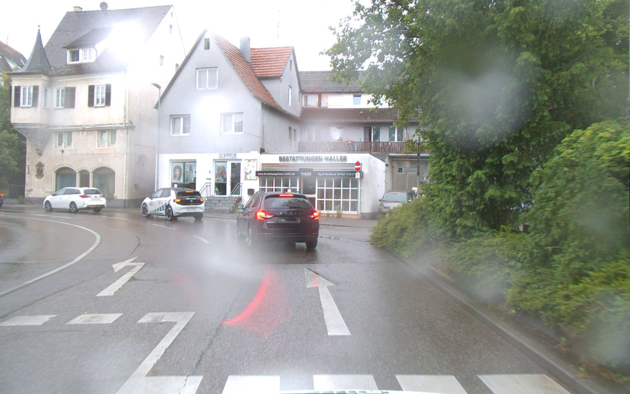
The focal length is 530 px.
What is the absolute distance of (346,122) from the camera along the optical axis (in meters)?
42.4

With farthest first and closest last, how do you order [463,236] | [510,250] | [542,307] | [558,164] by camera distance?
[463,236], [510,250], [558,164], [542,307]

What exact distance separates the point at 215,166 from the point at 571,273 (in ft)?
103

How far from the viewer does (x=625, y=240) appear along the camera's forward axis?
475 centimetres

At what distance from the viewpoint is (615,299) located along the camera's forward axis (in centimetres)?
439

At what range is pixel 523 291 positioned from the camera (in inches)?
242

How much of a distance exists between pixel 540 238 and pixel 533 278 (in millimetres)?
504

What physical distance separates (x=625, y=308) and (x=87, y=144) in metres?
39.9

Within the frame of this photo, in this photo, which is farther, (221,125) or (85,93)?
(85,93)

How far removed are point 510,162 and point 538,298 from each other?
2.61 metres

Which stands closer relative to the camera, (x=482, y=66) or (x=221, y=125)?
(x=482, y=66)

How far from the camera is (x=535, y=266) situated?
20.3 feet

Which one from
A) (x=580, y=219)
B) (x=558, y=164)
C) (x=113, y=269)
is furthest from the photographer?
(x=113, y=269)

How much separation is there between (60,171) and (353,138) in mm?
22371

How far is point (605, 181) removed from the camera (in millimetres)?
4972

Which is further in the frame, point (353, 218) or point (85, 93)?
point (85, 93)

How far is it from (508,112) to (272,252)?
275 inches

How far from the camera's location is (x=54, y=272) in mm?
10552

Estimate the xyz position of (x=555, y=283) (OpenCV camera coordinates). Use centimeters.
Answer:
(249, 91, 561)

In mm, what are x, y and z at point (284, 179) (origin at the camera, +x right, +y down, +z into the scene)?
(-2284, -856, 33910)

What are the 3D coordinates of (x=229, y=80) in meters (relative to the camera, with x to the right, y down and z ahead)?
(-5.94, -7.07, 34.67)

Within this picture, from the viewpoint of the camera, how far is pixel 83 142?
127 ft

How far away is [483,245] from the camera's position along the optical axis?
7.66 m
